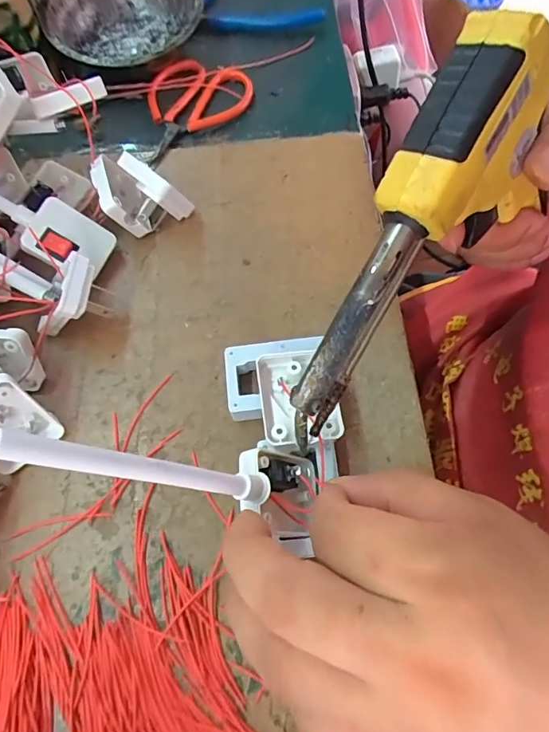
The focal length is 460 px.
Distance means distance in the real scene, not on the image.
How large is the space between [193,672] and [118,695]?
33 millimetres

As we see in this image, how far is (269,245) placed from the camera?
1.017 ft

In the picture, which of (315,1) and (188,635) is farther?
(315,1)

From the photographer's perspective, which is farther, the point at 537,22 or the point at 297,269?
the point at 297,269

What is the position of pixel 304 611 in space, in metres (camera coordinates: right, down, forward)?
(0.009, 0.069, 0.130)

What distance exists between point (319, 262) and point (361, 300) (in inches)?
4.96

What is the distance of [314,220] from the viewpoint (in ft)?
1.045

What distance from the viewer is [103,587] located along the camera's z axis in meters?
0.223

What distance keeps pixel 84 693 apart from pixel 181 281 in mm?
224

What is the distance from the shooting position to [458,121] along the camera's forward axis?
0.547 feet

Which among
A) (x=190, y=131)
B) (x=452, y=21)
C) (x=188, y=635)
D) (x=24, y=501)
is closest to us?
(x=188, y=635)

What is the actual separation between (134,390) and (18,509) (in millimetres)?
85

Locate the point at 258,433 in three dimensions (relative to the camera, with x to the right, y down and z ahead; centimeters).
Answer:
(-0.9, 3.7, 25.5)

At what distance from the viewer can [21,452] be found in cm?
12.5

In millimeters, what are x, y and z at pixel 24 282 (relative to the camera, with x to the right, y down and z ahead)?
(-145, -48, 266)

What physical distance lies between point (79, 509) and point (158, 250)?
0.170 meters

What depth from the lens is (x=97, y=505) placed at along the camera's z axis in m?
0.238

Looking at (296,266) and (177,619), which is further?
(296,266)

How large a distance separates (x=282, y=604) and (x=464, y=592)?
0.051 m

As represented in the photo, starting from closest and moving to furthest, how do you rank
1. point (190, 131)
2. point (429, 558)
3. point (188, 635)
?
point (429, 558) < point (188, 635) < point (190, 131)

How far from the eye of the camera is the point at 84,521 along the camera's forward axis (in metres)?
0.236

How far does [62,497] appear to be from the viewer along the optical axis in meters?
0.243

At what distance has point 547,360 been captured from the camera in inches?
10.02
